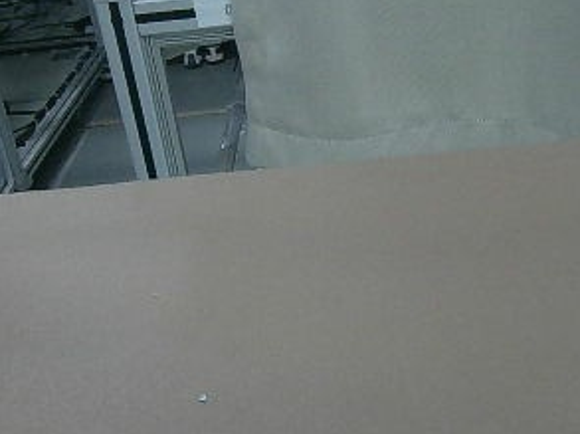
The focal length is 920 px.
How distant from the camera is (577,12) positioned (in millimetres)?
898

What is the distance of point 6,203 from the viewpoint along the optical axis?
43.1cm

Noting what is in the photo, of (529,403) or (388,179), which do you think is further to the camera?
(388,179)

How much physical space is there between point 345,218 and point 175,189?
0.089m

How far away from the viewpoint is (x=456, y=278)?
328mm

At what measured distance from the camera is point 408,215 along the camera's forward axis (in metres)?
0.376

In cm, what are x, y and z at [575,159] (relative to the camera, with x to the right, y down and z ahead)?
(12.6, -2.6, 39.7)

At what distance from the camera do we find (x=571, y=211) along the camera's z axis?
35.8 cm

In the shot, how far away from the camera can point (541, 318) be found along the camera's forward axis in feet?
0.975

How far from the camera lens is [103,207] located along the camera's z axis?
0.417m

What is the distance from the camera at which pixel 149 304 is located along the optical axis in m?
0.341

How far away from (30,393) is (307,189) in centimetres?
15.6

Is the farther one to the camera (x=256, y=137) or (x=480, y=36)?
(x=256, y=137)

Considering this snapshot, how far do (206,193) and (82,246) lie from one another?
6.1 centimetres

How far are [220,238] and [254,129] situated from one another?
643 mm

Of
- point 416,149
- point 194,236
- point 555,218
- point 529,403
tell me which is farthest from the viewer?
point 416,149

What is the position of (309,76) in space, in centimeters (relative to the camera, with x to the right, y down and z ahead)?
(2.1, -14.6, 96.2)

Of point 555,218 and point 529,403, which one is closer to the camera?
point 529,403

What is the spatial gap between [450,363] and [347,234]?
0.318 feet

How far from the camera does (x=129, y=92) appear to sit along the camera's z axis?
102.0cm

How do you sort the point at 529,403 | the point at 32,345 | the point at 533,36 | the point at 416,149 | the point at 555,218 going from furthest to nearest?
the point at 416,149, the point at 533,36, the point at 555,218, the point at 32,345, the point at 529,403

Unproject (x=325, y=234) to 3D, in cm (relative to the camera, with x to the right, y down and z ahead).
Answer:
(1.4, 0.7, 37.0)

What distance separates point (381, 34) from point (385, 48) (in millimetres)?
15
